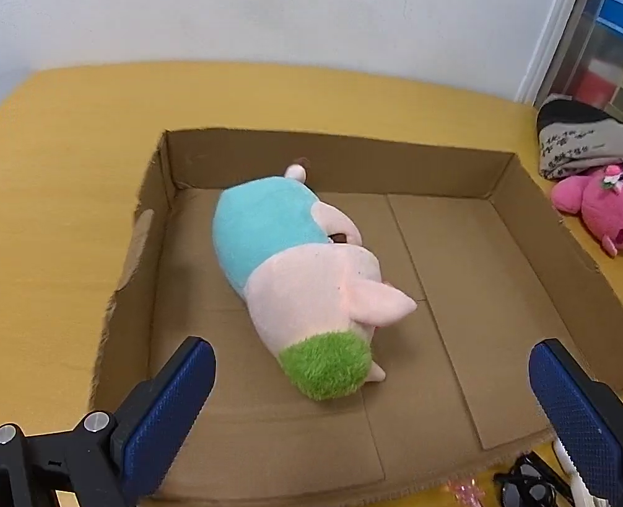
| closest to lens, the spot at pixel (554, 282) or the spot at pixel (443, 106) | the spot at pixel (554, 282) |
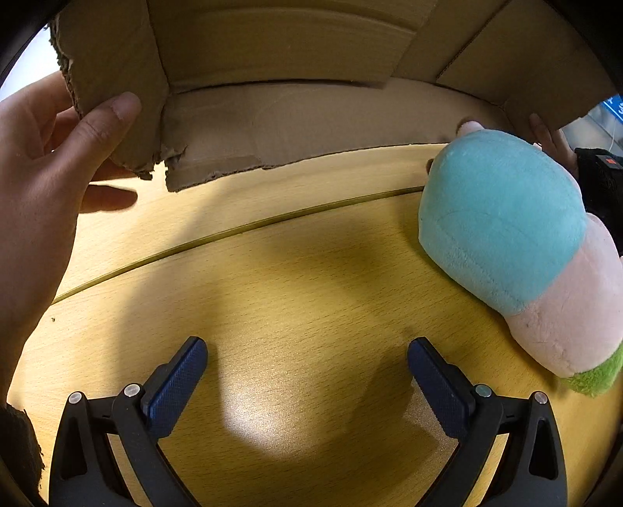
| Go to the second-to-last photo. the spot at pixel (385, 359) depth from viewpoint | 31 centimeters |
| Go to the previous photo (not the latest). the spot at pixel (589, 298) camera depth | 32 centimeters |
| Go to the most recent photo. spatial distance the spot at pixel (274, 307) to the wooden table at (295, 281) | 2 centimeters |
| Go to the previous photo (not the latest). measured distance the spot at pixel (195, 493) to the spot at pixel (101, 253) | 25 centimeters |
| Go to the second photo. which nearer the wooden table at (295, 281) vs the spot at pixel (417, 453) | the spot at pixel (417, 453) |
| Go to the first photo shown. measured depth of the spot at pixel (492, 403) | 29 centimeters |
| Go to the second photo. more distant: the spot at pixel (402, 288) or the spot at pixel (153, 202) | the spot at pixel (153, 202) |
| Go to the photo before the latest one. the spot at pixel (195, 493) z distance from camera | 22 centimeters |
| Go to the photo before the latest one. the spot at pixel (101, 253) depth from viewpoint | 35 centimeters |
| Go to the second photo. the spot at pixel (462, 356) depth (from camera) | 11 centimeters |
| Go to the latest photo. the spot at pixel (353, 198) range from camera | 18 centimeters |
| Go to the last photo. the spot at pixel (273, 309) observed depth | 13 centimeters |
